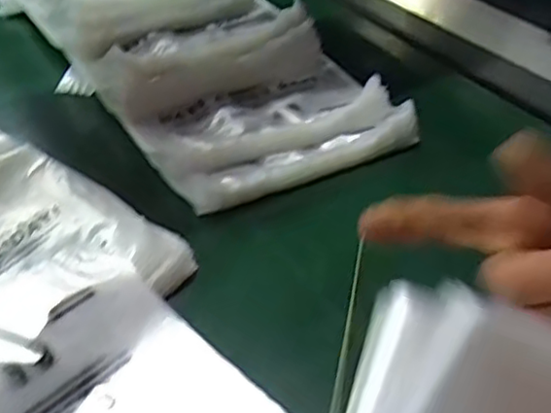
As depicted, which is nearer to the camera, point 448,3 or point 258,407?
point 258,407

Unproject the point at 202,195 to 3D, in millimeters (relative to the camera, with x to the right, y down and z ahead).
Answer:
(-74, -11, 663)

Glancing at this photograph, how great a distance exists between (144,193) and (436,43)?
0.485 m

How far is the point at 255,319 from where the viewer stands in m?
0.562

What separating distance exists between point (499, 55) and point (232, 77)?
34.3 cm

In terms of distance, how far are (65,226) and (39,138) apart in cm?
30.4

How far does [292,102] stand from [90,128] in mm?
304

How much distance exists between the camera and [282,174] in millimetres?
700

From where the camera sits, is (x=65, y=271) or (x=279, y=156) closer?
(x=65, y=271)

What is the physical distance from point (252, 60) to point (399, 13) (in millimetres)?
288

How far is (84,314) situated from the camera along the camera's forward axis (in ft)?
1.714

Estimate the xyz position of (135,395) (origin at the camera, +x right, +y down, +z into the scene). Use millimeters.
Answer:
(-108, 146, 503)

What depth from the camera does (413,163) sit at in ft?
2.533

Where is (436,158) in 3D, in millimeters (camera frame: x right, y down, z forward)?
(193, -57, 801)

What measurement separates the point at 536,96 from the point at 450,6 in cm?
18.3

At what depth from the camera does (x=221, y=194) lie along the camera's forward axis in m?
0.663

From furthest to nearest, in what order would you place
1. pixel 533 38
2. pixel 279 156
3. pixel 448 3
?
1. pixel 448 3
2. pixel 533 38
3. pixel 279 156

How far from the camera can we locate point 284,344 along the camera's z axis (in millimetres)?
546

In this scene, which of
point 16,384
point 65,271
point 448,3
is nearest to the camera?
point 16,384

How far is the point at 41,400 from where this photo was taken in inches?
18.96

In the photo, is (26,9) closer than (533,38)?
No

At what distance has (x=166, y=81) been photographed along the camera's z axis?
0.794 m

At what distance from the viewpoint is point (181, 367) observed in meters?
0.522
